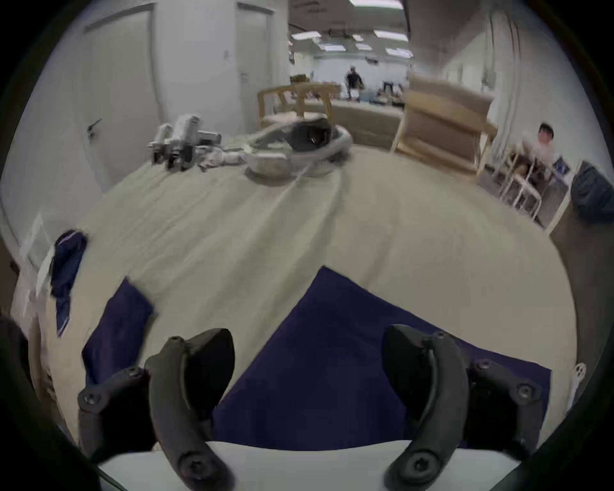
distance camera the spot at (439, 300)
Looks like 174 mm.
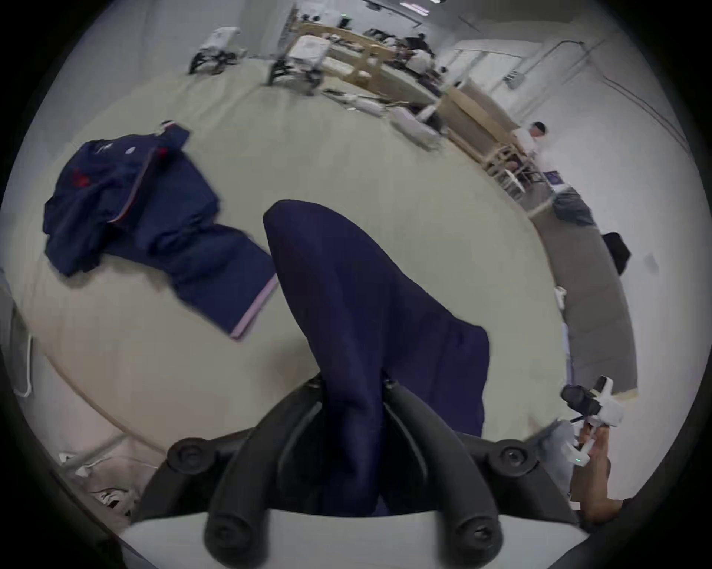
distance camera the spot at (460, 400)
Looks like 253 mm.
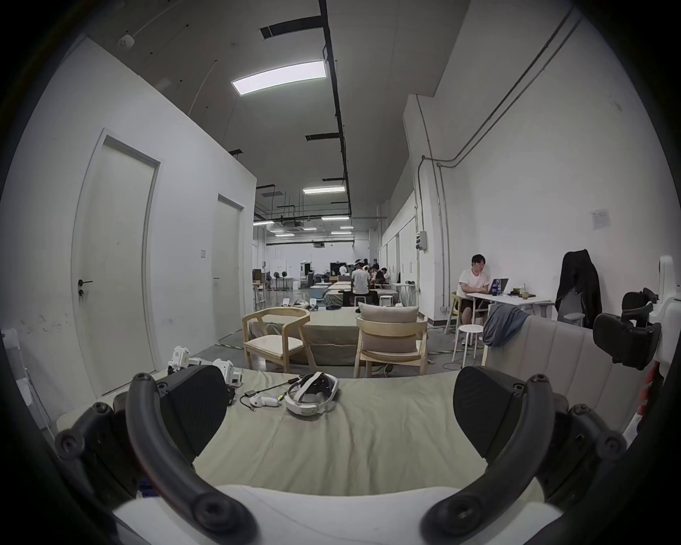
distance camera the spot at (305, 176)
Looks like 7877 mm.
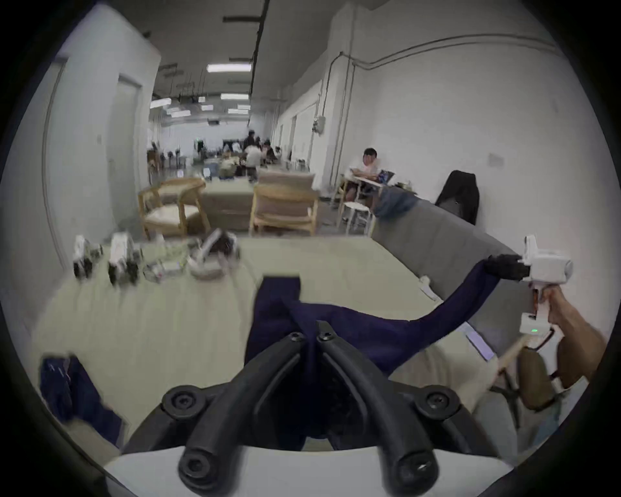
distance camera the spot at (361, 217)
Looks like 3122 mm.
